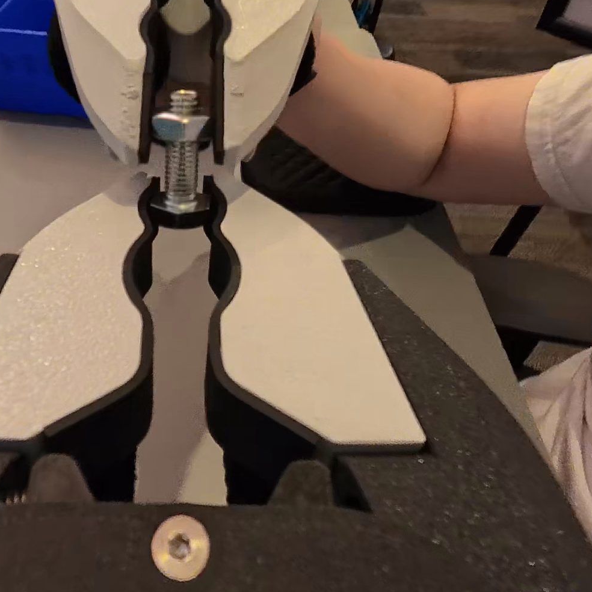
Of pixel (23, 396) and the bare forearm located at (390, 136), which has the smaller depth?
(A) pixel (23, 396)
(B) the bare forearm located at (390, 136)
(A) pixel (23, 396)

Which is nearer to us in this shot, the nut located at (179, 128) or pixel (432, 185)?
(A) the nut located at (179, 128)
(B) pixel (432, 185)
(A) the nut located at (179, 128)

Give me the depth of the bolt located at (176, 180).
(A) 10.3 cm
(B) 21.1 cm
(C) 43.4 cm
(A) 10.3 cm

Find the depth of pixel (189, 40).
(A) 118.8 cm
(B) 32.1 cm
(C) 16.7 cm
(D) 61.7 cm
(C) 16.7 cm

Is pixel (167, 121) farther from the camera than pixel (553, 269)?
(A) Yes
(B) No
(B) No

